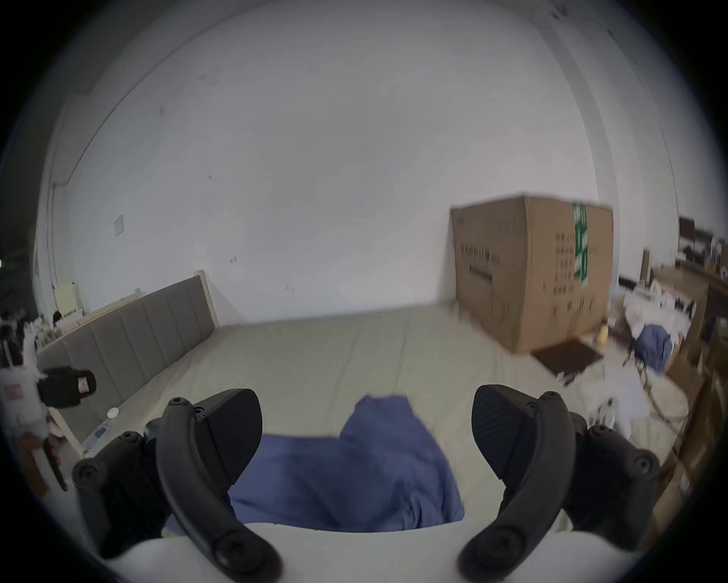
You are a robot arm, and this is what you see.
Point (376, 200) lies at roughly 103.3 centimetres from the camera.
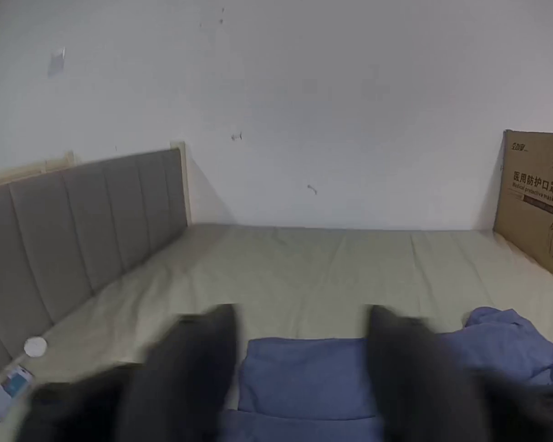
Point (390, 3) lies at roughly 76.1 centimetres from the camera.
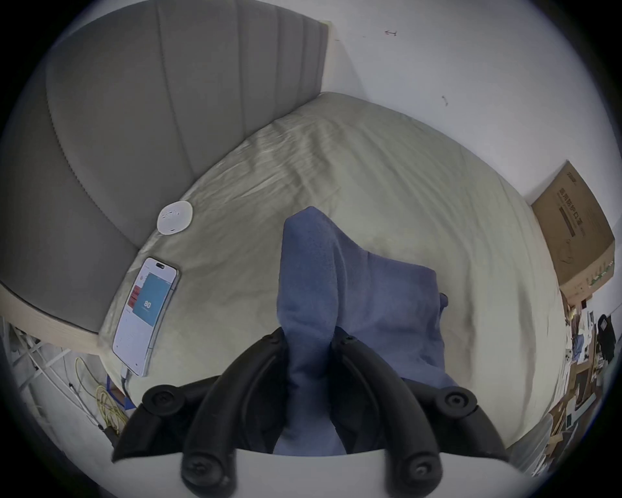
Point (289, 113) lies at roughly 47.9 centimetres from the camera.
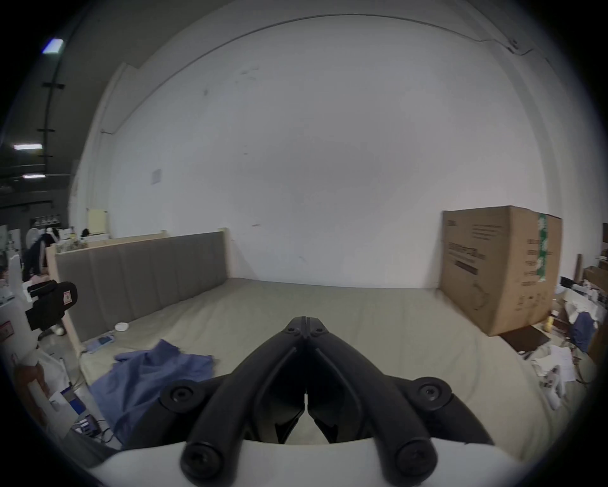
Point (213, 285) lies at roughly 112.3 centimetres from the camera.
